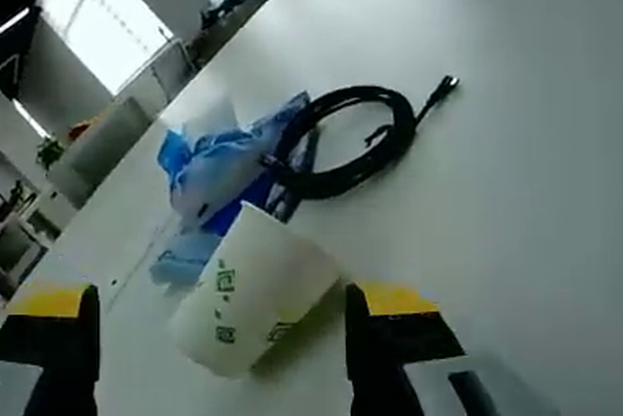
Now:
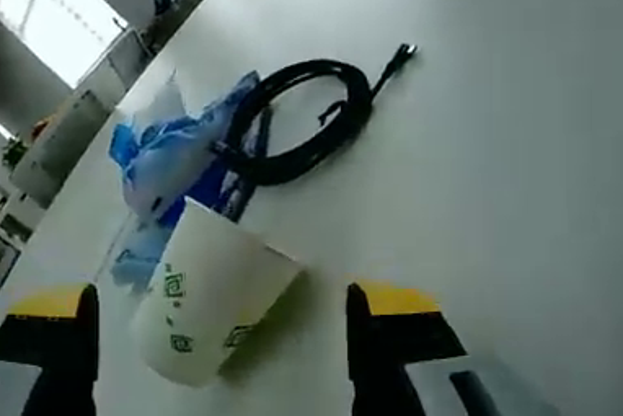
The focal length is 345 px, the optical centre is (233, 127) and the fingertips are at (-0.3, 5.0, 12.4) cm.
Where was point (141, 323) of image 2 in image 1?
[182, 317]
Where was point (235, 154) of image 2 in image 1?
[283, 167]
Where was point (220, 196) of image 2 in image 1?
[267, 206]
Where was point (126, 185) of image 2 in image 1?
[174, 189]
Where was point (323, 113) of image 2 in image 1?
[370, 136]
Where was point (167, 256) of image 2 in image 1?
[219, 253]
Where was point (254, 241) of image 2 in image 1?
[306, 244]
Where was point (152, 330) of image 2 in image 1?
[196, 322]
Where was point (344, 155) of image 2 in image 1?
[387, 176]
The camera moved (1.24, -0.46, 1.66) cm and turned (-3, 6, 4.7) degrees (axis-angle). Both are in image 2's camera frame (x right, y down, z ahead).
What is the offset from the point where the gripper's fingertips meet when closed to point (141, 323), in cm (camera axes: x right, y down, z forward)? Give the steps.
Match in image 1: (182, 317)
Lens distortion: too large to triangulate
Depth: about 14.5 cm
Right of the camera: about -4.5 cm
Down from the camera: about 9.6 cm
Offset = (right, down, depth) - fingertips = (-4.5, 9.6, 14.5) - (-0.3, 5.0, 12.4) = (-4.2, 4.6, 2.1) cm
Between the fingers? no
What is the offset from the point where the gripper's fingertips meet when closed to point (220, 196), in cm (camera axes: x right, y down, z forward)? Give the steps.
Match in image 1: (267, 206)
Lens distortion: small
With the camera's turn undone = (267, 206) rotated by (3, -6, -4.7) degrees = (236, 185)
Disparity in x = 236 - 220 = 16 px
Pixels from centre = 236 - 233 = 3 px
Depth = (focal length * move right - pixels from centre * move ahead) / disparity = (345 * 1.24 - 3 * 1.66) / 16 = (427.8 - 4.98) / 16 = 422.82 / 16 = 26.4 cm
Right of the camera = (x - centre x) * depth / focal length = (220 - 233) * 26.4 / 345 = -1.0 cm
Down from the camera = (y - centre y) * depth / focal length = (196 - 127) * 26.4 / 345 = 5.3 cm
Offset = (right, down, depth) - fingertips = (-1.0, 5.3, 26.4) - (-0.3, 5.0, 12.4) = (-0.7, 0.3, 14.0) cm
Between the fingers? no
